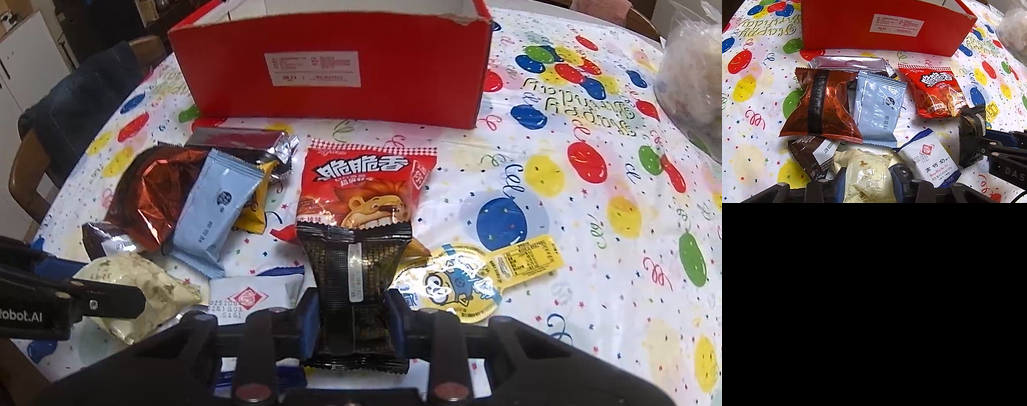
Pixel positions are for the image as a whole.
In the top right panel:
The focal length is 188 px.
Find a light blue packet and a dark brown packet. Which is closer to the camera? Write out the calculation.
Light blue packet: pixel (879, 110), depth ~ 21.5 cm
Dark brown packet: pixel (809, 153), depth ~ 17.0 cm
Compare the depths: 17.0 < 21.5
Answer: dark brown packet
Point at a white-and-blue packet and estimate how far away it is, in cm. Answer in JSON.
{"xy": [931, 163], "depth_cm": 20.6}
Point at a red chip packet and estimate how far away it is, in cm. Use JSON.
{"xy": [936, 93], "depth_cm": 23.8}
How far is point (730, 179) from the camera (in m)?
0.168
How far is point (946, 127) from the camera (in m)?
0.257
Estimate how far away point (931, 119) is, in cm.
25.6
